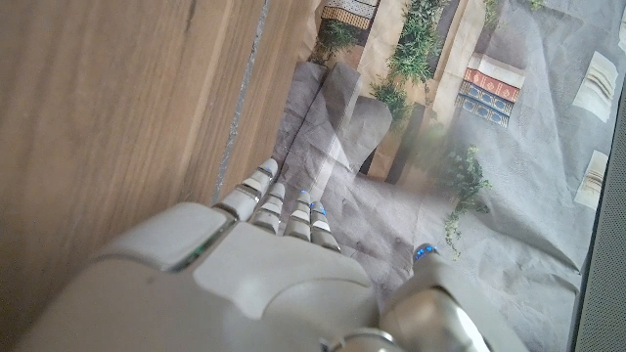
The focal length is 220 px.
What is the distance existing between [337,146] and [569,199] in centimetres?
59.5

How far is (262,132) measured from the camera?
405 mm

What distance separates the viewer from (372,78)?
52.8 centimetres

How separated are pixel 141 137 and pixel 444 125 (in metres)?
0.585

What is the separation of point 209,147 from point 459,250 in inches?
23.79

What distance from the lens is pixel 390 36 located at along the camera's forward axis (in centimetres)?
53.9

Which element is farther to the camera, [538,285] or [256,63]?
[538,285]

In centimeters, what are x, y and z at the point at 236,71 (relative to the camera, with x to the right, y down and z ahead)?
(-9.0, -11.5, 24.4)

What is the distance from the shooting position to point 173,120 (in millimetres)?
166

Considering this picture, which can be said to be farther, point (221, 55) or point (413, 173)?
point (413, 173)

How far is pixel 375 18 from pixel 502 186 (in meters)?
0.493

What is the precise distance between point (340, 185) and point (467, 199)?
1.029 feet

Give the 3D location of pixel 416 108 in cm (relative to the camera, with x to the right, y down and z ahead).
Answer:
(24.0, -16.9, 52.9)

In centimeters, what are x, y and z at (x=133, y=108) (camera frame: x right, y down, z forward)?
(-10.9, -4.2, 13.0)

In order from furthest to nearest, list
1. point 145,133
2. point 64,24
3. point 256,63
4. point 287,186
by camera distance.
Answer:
point 287,186 → point 256,63 → point 145,133 → point 64,24

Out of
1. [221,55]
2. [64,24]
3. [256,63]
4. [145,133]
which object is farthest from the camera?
[256,63]

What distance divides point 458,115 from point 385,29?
0.868ft

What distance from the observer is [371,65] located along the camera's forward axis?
1.738 feet

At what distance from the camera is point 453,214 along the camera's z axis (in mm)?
568

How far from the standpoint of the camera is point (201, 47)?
17.5 cm

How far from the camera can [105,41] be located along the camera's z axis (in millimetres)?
106

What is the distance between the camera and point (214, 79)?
0.206m

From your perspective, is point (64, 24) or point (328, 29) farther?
point (328, 29)
